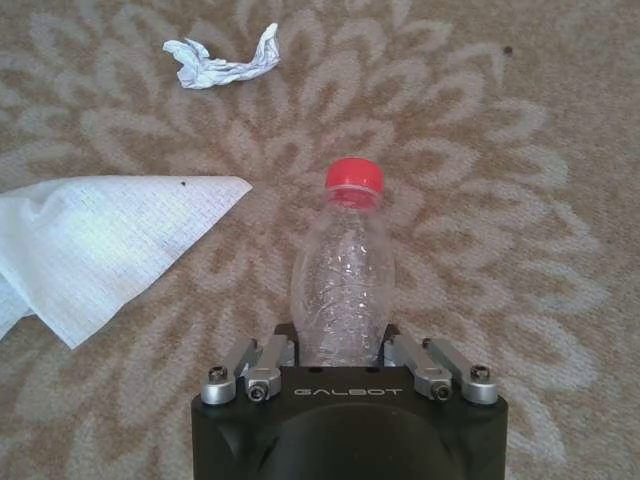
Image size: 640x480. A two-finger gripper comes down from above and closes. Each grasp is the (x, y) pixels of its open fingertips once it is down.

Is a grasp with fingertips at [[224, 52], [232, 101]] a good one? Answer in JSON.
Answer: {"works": true}

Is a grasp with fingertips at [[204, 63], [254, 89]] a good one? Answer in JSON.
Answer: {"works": false, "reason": "finger_hits_object"}

